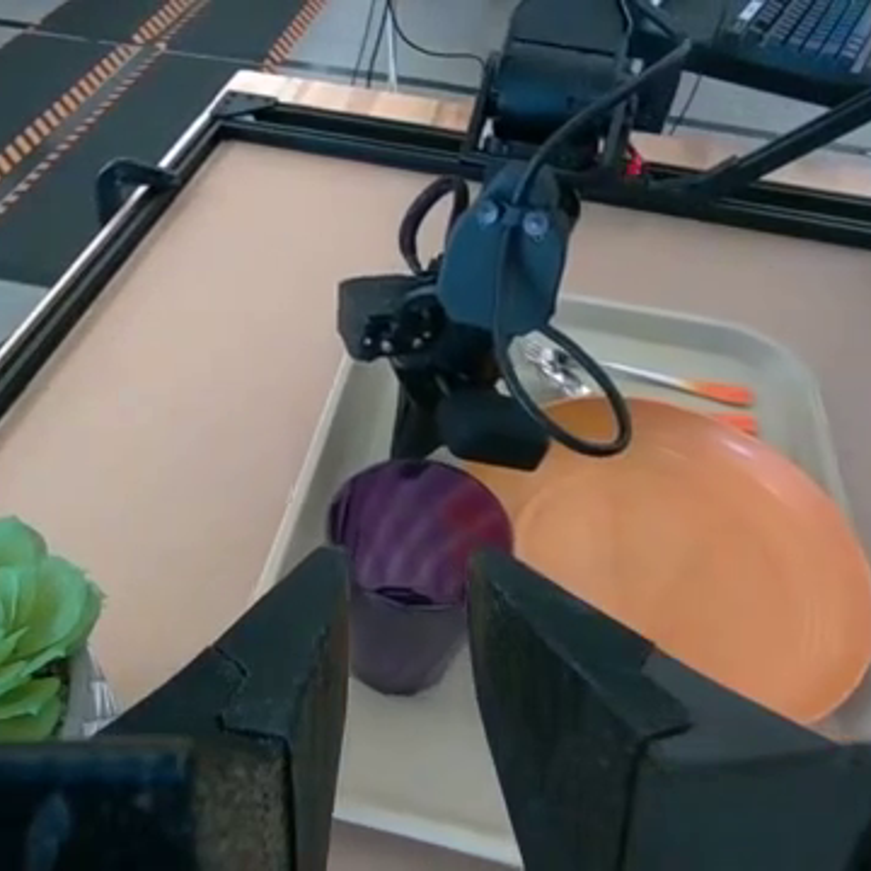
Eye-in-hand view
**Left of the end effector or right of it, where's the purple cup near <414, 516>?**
right

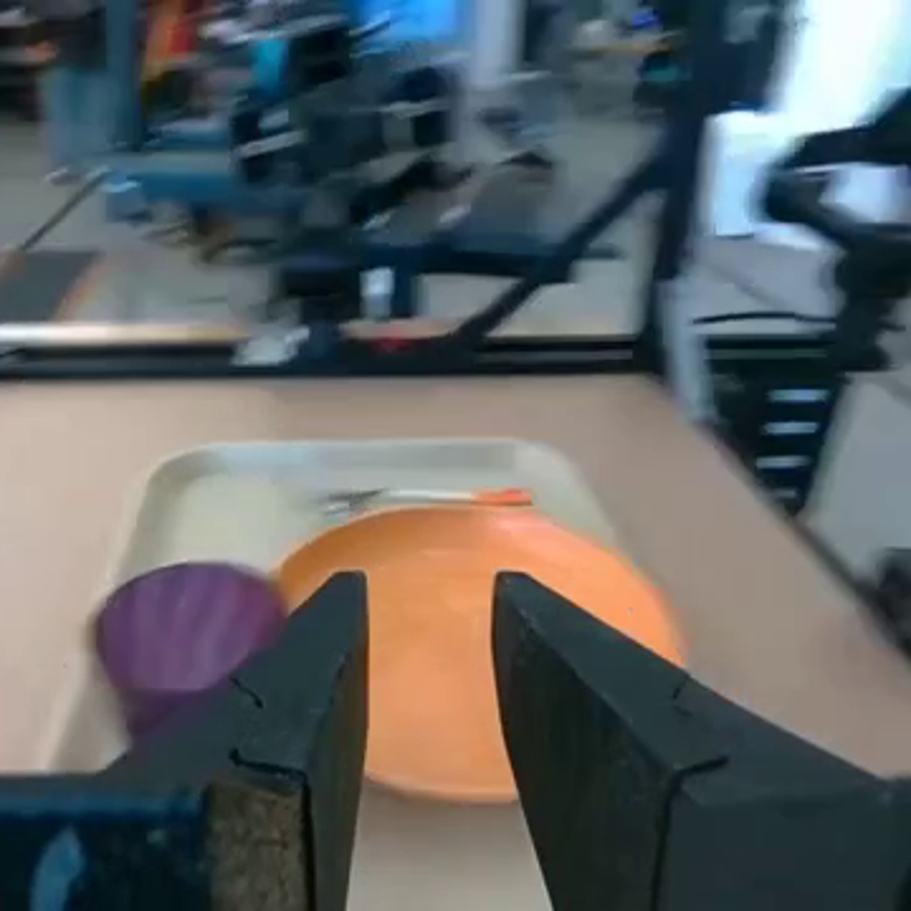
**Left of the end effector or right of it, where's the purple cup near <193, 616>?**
left

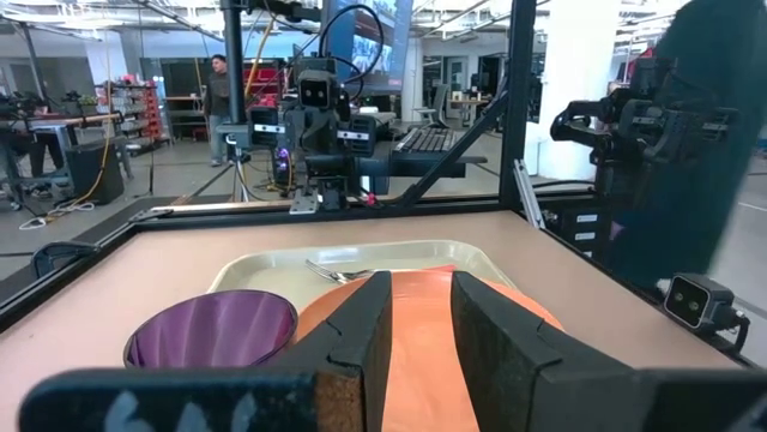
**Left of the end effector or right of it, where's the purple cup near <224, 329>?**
left

